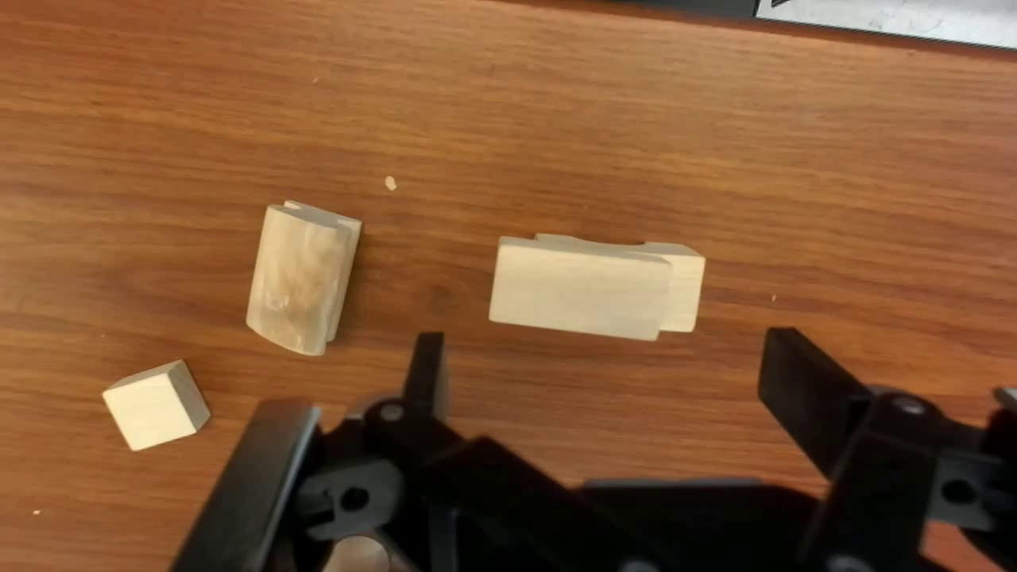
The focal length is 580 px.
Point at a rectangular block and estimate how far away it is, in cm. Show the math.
Location: (570, 287)
Endpoints: (495, 277), (667, 299)
Apparent size = sqrt((667 - 495)^2 + (299 - 277)^2) = 173 px
Actual size ≈ 6.0 cm
Distance from the camera = focal length * actual size / apparent size = 580 * 6.0 / 173 = 20.1 cm
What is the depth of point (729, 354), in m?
0.26
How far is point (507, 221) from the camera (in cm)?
24.3
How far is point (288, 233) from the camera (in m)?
0.22
